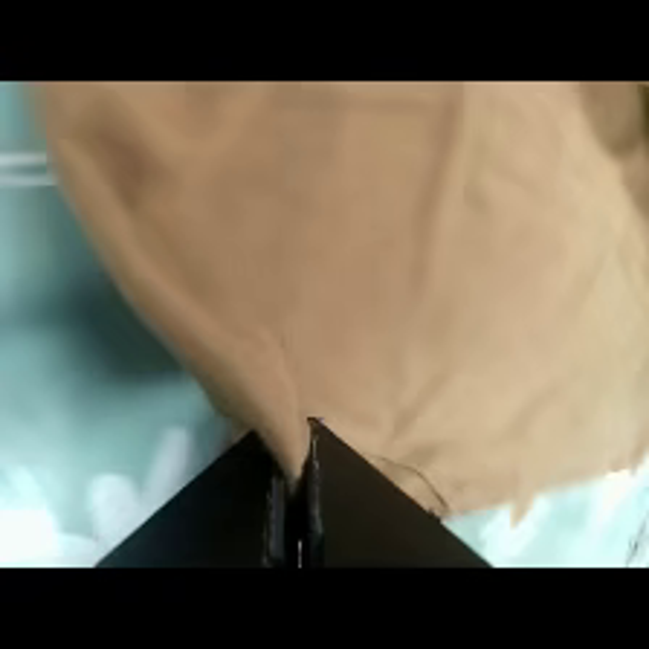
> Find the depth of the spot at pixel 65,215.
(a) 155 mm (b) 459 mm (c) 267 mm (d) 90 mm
(a) 155 mm
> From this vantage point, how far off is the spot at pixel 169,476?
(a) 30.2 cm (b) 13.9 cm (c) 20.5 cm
(c) 20.5 cm
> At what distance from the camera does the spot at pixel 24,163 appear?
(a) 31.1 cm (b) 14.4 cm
(b) 14.4 cm
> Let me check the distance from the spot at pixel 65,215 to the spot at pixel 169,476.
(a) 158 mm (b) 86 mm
(b) 86 mm
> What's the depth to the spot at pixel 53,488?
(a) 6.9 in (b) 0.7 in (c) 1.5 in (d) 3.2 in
(a) 6.9 in
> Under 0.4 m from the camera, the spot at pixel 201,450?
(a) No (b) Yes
(b) Yes
